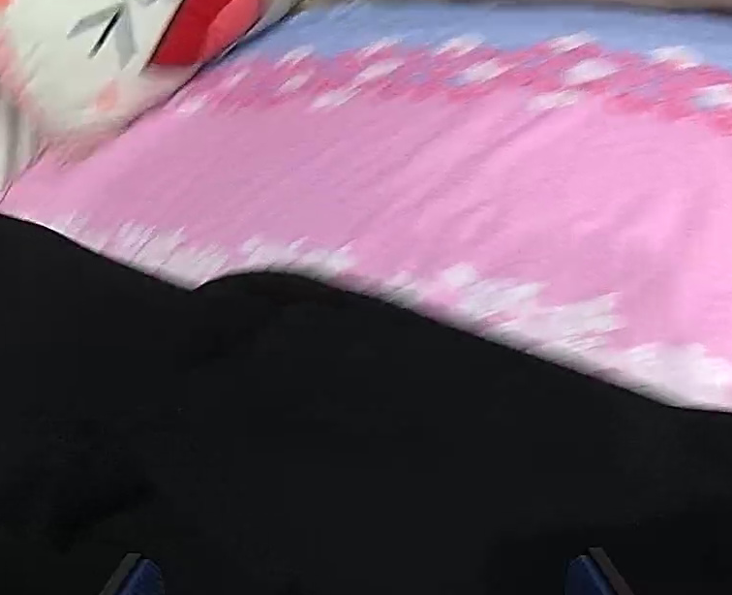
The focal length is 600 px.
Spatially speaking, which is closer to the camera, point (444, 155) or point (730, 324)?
point (730, 324)

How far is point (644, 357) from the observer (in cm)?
22.1

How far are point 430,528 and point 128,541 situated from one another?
0.11 m

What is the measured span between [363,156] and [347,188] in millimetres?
39

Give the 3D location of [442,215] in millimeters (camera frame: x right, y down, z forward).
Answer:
(42, -45, 325)

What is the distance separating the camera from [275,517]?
0.19m

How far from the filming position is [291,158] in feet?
1.42

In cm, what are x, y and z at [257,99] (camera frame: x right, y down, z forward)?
(-10.3, -19.4, 55.4)

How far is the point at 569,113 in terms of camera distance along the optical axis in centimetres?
36.9

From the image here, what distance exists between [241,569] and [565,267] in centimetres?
19.2

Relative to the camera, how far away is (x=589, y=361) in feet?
0.75

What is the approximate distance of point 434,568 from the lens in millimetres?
166

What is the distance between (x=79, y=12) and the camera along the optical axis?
0.56 metres

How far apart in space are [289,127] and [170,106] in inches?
9.55

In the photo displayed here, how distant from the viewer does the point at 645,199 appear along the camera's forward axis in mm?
290

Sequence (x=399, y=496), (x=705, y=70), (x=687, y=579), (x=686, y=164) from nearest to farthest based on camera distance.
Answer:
(x=687, y=579), (x=399, y=496), (x=686, y=164), (x=705, y=70)

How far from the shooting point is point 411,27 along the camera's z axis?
1.881 feet

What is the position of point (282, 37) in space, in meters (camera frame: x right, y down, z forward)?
(-0.099, -0.321, 0.681)

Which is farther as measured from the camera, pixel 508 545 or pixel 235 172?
pixel 235 172

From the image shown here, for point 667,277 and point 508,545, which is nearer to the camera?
point 508,545

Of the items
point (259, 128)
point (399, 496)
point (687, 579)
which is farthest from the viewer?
point (259, 128)

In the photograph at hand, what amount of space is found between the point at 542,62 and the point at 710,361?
1.020ft

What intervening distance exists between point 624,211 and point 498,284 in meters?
0.08
